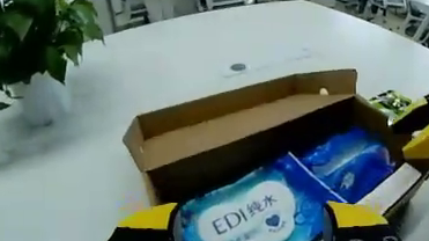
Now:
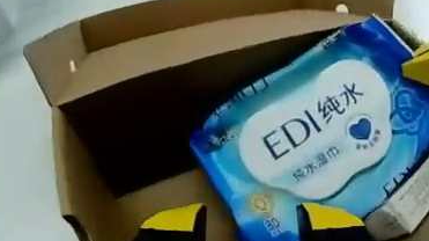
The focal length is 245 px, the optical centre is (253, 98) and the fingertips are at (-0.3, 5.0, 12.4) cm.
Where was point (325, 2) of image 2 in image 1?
[312, 88]
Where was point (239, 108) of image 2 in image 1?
[258, 175]
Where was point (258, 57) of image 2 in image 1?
[263, 140]
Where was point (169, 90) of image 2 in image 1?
[211, 163]
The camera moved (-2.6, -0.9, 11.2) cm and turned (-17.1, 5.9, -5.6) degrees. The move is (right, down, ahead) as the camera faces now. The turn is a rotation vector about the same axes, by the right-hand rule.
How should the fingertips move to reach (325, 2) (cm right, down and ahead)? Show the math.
Same point in image 1: (312, 88)
Lens distortion: too large to triangulate
Depth ~ 29.6 cm
Right of the camera ~ 9.4 cm
Down from the camera ~ -12.6 cm
Offset = (right, down, depth) - fingertips = (9.4, -12.6, 29.6) - (-0.3, 5.0, 12.4) = (9.7, -17.6, 17.2) cm
Between the fingers? no
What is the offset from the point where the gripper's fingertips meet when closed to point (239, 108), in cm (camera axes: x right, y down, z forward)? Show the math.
Same point in image 1: (258, 175)
Lens distortion: too large to triangulate
Depth ~ 15.9 cm
Right of the camera = (x - centre x) * depth / focal length = (239 - 253) * 15.9 / 245 = -0.9 cm
Down from the camera = (y - centre y) * depth / focal length = (108 - 98) * 15.9 / 245 = 0.6 cm
Offset = (right, down, depth) - fingertips = (-0.9, 0.6, 15.9) - (-0.3, 5.0, 12.4) = (-0.6, -4.4, 3.5) cm
Between the fingers? no
